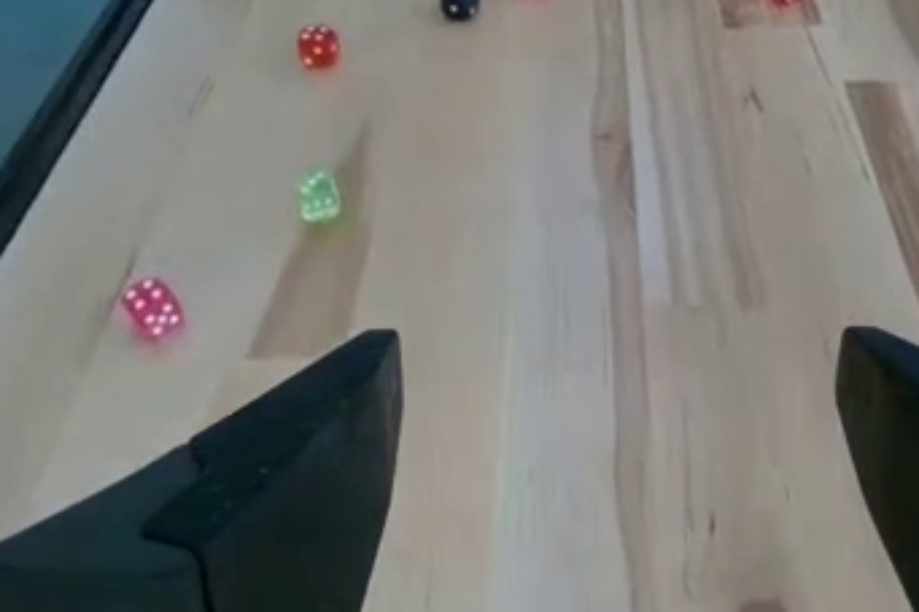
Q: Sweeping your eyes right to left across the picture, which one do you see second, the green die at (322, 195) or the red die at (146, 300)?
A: the red die
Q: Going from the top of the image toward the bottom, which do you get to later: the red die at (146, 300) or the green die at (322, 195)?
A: the red die
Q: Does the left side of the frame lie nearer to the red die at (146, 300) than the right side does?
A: yes
